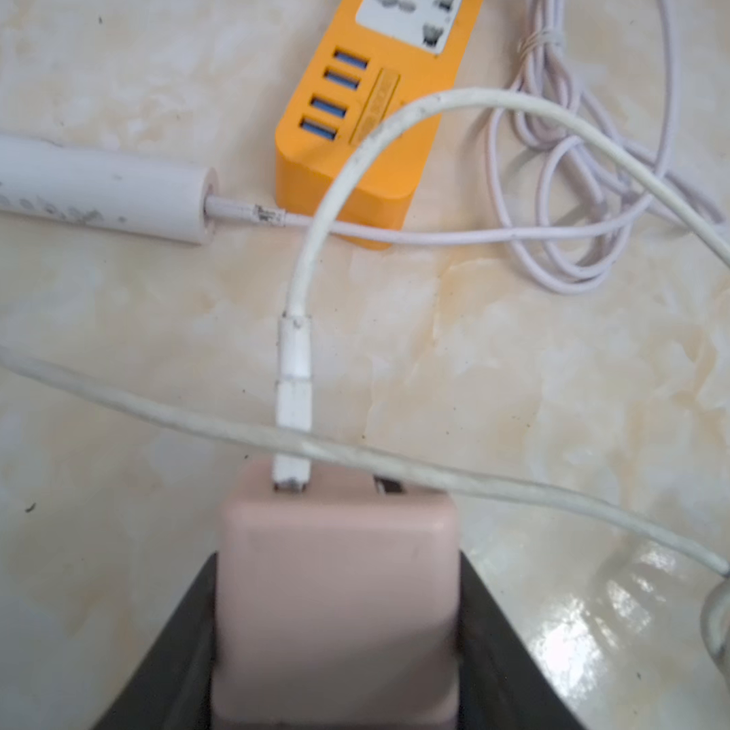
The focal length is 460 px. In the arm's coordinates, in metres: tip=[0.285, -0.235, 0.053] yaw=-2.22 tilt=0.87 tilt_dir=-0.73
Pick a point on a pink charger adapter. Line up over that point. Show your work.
Pink charger adapter: pixel (334, 593)
Where the gripper would land: (339, 578)
Gap right in the image ≈ -0.004 m
Gap up in the image ≈ 0.001 m
Image right, in the arm's axes = (cos(yaw), sin(yaw)) = (cos(-2.22), sin(-2.22)) = (-0.605, -0.797)
Image up, in the arm's axes = (-sin(yaw), cos(yaw)) = (0.797, -0.605)
Move = gap right × image right + gap up × image up = -0.004 × (-0.605, -0.797) + 0.001 × (0.797, -0.605) = (0.003, 0.003) m
New position = tip + move = (0.285, -0.235) + (0.003, 0.003) = (0.288, -0.232) m
Distance to move = √(0.003² + 0.003²) = 0.004 m
Lined up before the move (within 0.02 m)? 0.004 < 0.02, so yes
